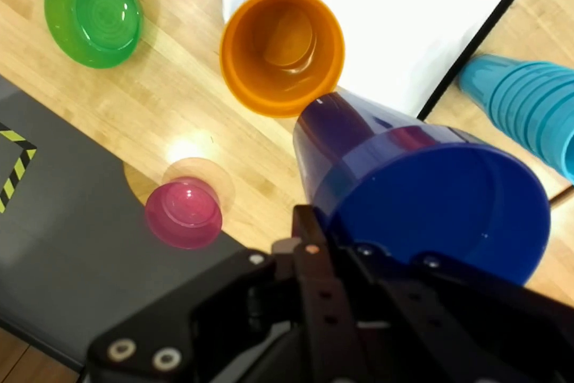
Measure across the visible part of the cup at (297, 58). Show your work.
Real span ~ 9.1 cm
Edge pixels: (220, 58), (344, 58)
Span in pixels = 344 - 220 = 124 px
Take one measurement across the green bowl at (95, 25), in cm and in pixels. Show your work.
Real span ~ 10.9 cm
Edge pixels: (51, 34), (140, 34)
Span in pixels = 140 - 51 = 89 px
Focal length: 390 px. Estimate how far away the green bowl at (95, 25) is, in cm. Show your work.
Distance from the camera = focal length * real span / span in pixels = 390 * 10.9 / 89 = 47.8 cm
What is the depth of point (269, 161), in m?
0.582
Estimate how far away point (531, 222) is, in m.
0.159
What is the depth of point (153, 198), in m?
0.588
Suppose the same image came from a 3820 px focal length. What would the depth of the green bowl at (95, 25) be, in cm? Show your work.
Distance from the camera = focal length * real span / span in pixels = 3820 * 10.9 / 89 = 467.8 cm
